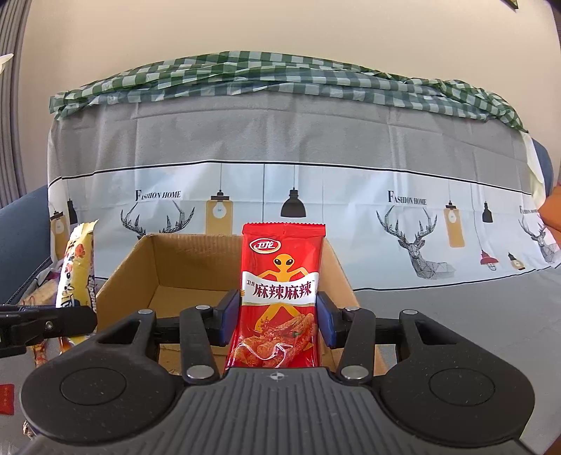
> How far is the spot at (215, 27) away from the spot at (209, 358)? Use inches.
About 34.1 inches.
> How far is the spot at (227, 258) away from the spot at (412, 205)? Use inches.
About 19.3 inches.
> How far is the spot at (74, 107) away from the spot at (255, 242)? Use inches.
About 26.9 inches.
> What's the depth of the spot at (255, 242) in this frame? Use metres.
Roughly 0.175 metres from the viewpoint.
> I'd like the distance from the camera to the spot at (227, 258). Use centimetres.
That's 39.8 centimetres.
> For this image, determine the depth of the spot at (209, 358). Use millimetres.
About 63 millimetres from the camera.
